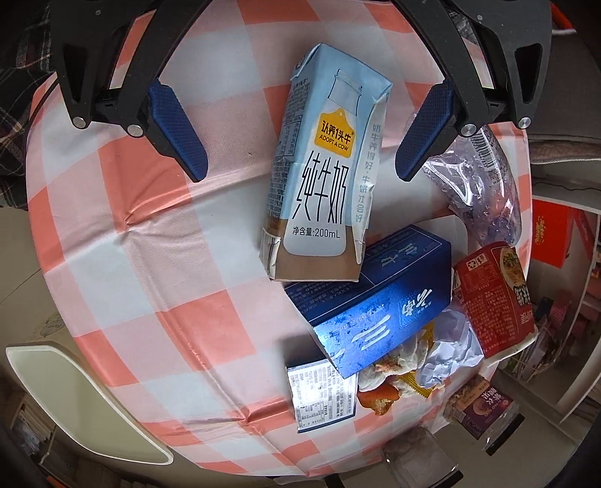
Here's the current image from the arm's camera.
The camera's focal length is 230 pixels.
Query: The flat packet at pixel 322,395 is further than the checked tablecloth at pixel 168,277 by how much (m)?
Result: 0.032 m.
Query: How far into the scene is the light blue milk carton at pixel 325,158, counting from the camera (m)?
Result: 0.104 m.
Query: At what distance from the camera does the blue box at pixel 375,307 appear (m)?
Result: 0.122 m.
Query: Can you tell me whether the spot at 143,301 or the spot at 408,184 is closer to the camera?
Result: The spot at 143,301.
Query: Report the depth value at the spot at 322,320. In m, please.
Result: 0.116 m.
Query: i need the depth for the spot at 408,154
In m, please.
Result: 0.095 m.
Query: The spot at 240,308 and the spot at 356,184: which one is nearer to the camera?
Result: The spot at 356,184.
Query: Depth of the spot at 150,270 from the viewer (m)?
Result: 0.120 m.
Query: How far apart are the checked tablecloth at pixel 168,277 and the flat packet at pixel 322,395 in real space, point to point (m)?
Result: 0.146 m.
